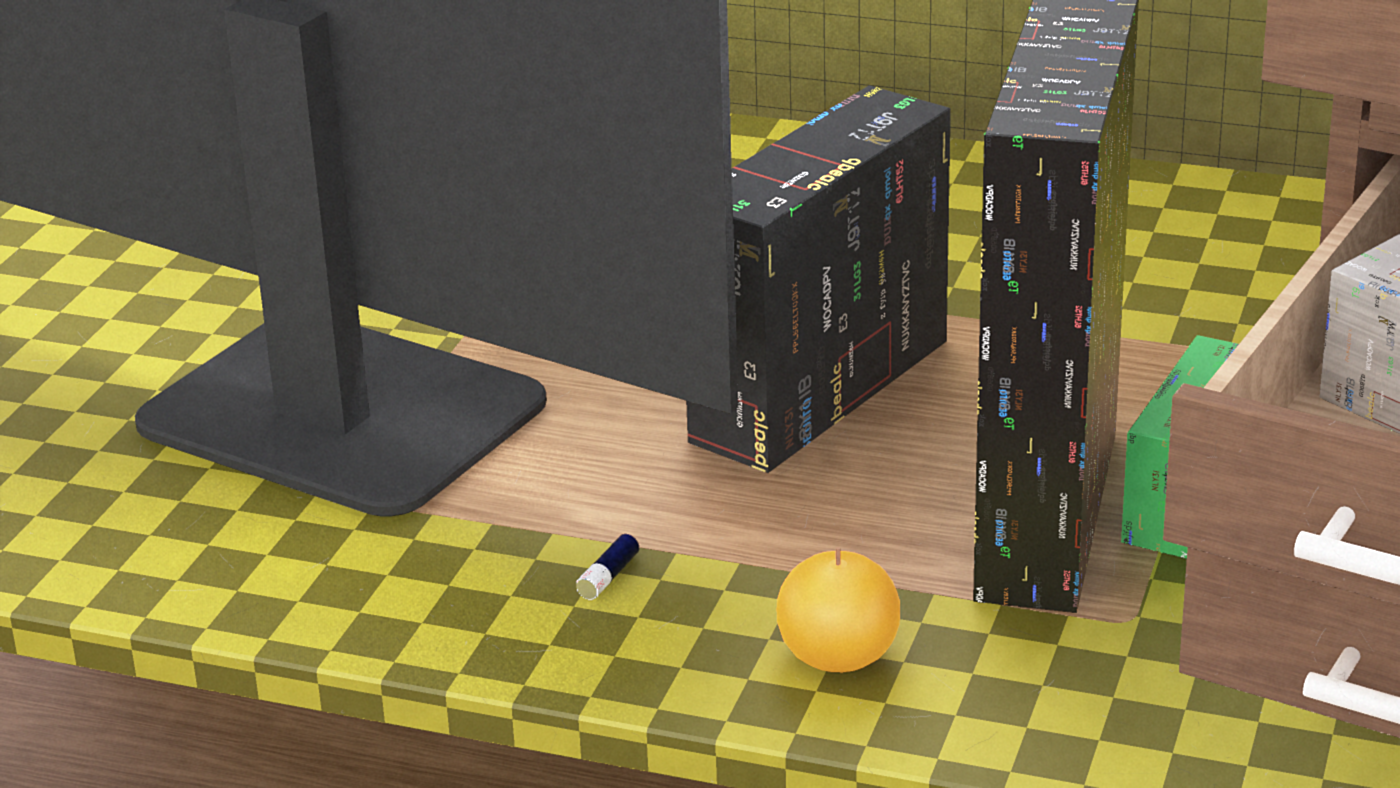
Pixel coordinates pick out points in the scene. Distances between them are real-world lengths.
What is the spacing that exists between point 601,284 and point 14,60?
445mm

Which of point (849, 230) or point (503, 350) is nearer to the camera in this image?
point (849, 230)

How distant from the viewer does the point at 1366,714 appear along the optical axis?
1246 millimetres

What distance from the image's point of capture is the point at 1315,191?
77.05 inches

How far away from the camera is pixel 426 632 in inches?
60.11

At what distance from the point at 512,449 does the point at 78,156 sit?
34.0cm

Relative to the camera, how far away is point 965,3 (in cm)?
206.7

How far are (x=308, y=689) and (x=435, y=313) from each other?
0.253m

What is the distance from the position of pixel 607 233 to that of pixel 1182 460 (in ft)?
1.467

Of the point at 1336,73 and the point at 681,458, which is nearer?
the point at 1336,73

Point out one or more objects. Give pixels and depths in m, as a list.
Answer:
- battery (607, 566): 1.554 m
- box (1052, 299): 1.426 m

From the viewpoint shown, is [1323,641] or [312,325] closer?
[1323,641]

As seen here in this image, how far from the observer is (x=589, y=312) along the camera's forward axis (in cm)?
157.1

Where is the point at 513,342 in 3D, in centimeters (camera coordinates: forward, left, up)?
(161.5, 10.9, 3.0)

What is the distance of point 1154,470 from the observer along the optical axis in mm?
1546

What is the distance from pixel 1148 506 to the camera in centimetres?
156.0

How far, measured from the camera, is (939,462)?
166.2 cm

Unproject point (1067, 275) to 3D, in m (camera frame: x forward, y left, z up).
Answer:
(1.417, -0.189, 0.061)
